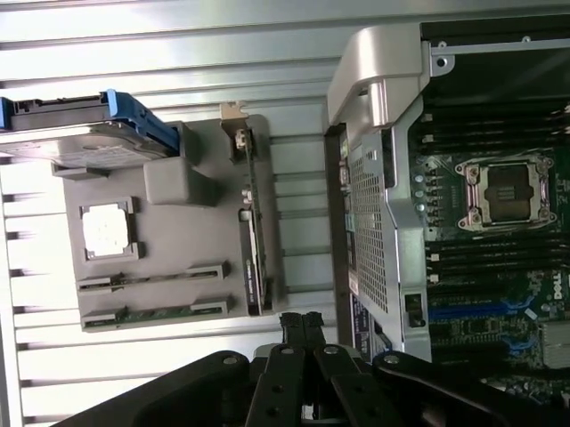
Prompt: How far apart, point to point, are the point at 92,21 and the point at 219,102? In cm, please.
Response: 16.0 cm

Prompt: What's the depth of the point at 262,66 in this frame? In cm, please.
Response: 36.8 cm

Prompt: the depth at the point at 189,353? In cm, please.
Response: 37.2 cm

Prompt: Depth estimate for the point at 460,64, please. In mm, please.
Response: 215 mm

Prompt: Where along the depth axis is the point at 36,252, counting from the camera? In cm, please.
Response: 37.1 cm

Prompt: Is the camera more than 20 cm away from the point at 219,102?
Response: yes

